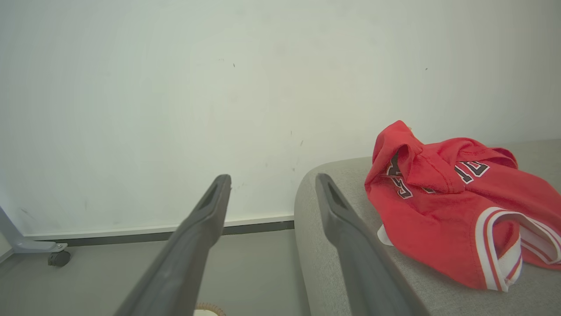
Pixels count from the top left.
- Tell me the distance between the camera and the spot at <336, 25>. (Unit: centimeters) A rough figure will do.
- approximately 55 centimetres
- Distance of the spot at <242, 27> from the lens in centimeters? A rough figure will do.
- approximately 55 centimetres
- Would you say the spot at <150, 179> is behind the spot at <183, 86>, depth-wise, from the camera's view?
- yes
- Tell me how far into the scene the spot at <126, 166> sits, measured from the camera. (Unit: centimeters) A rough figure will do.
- approximately 71 centimetres
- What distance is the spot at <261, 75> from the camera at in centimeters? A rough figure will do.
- approximately 60 centimetres
